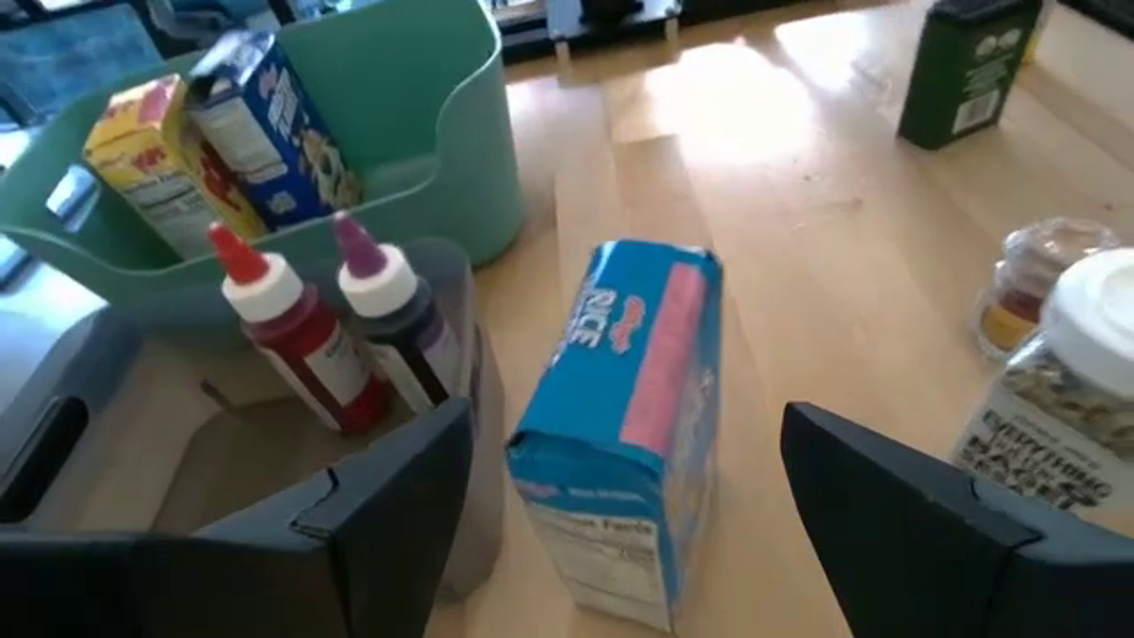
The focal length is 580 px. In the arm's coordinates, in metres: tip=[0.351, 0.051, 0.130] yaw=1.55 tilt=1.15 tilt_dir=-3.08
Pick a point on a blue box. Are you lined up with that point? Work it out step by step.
Blue box: pixel (624, 426)
Spot straight below the gripper: (638, 486)
Error right in the picture: about -0.001 m
Error up in the picture: about 0.008 m
Picture right, in the arm's axes = (cos(yaw), sin(yaw)) = (cos(1.55), sin(1.55)) = (0.021, 1.000)
Picture up, in the arm's axes = (-sin(yaw), cos(yaw)) = (-1.000, 0.021)
Move = error right * picture right + error up * picture up = -0.001 * (0.021, 1.000) + 0.008 * (-1.000, 0.021) = (-0.008, -0.001) m
Target = tip + move = (0.351, 0.051) + (-0.008, -0.001) = (0.343, 0.050) m
Distance to move = sqrt((-0.008)^2 + (-0.001)^2) = 0.008 m
Lined up (within 0.02 m)? 0.008 < 0.02, so yes
